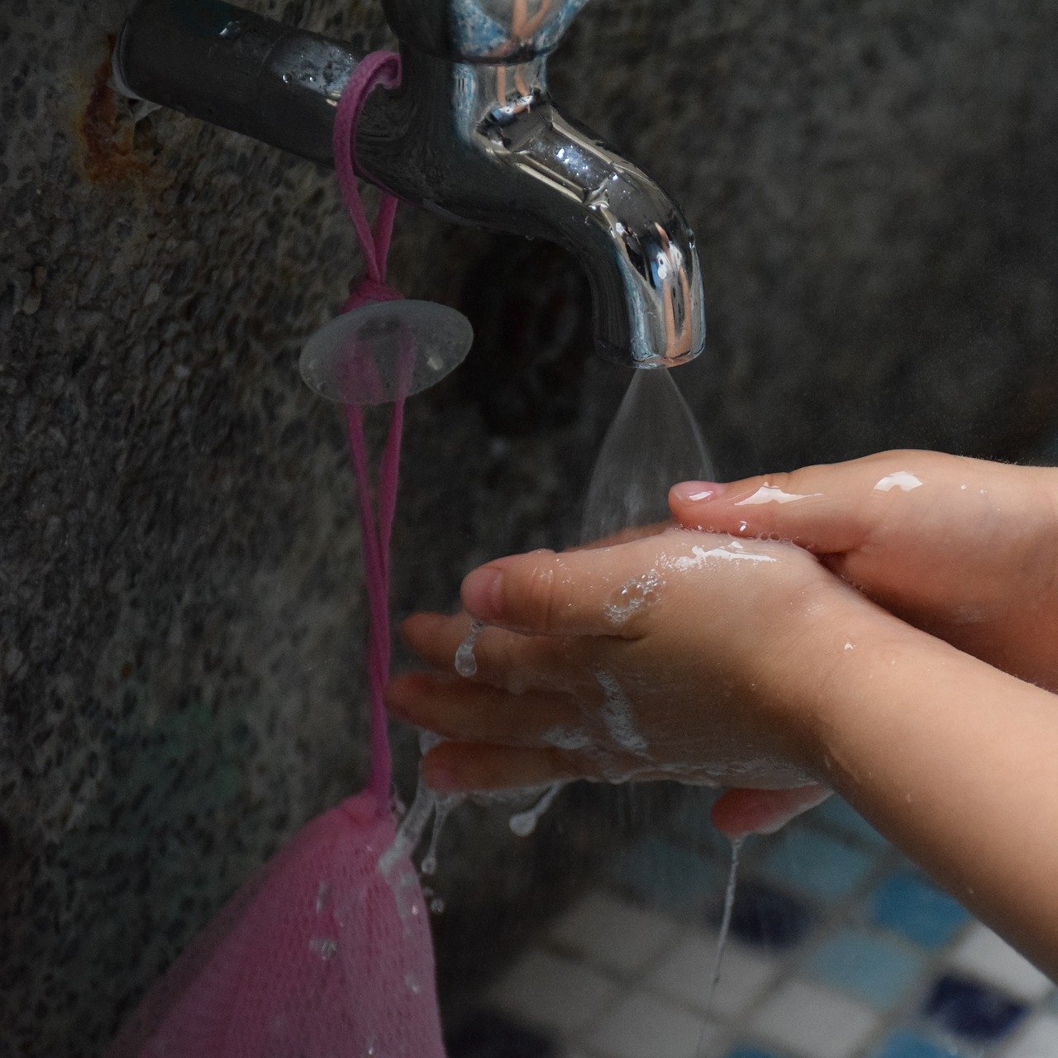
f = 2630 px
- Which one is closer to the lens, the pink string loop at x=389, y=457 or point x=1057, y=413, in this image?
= pink string loop at x=389, y=457
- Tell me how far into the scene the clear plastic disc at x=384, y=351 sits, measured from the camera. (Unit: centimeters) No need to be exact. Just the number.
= 60
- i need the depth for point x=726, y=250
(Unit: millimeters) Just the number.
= 788
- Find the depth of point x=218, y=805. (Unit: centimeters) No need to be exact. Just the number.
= 69
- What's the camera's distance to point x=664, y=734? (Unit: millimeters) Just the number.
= 662
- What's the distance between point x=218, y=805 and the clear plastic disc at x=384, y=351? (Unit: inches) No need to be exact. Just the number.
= 6
